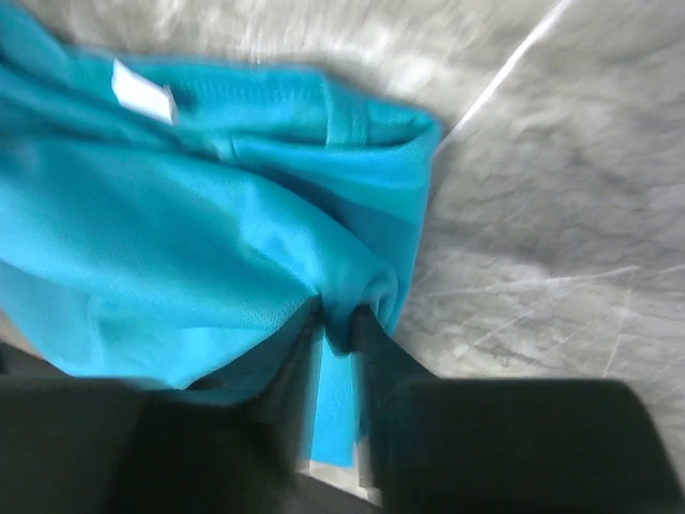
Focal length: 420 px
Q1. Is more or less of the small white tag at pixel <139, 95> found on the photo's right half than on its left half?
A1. less

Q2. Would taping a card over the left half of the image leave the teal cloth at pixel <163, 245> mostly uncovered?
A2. no

